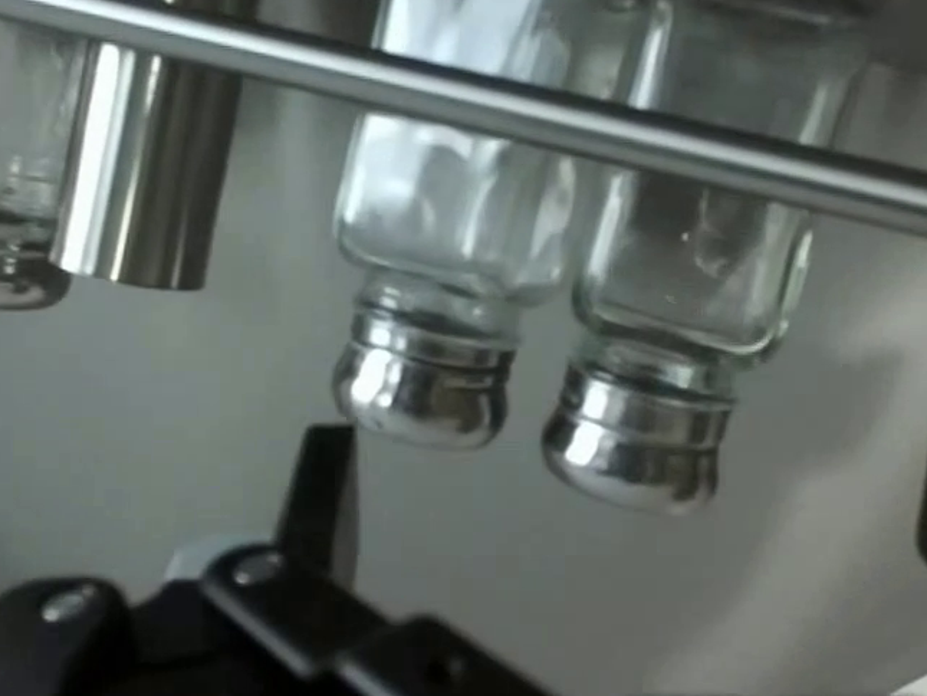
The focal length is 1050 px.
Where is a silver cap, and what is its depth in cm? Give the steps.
Pixel: (628, 435)
Edge pixels: (547, 424), (717, 464)
Apparent span = sqrt((717 - 547)^2 + (464 - 424)^2) = 175 px
Actual span ≈ 3.3 cm
Distance from the camera = focal length * actual span / apparent span = 1050 * 3.3 / 175 = 19.8 cm
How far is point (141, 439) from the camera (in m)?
0.38
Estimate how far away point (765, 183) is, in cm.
16.9
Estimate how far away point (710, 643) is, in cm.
34.1
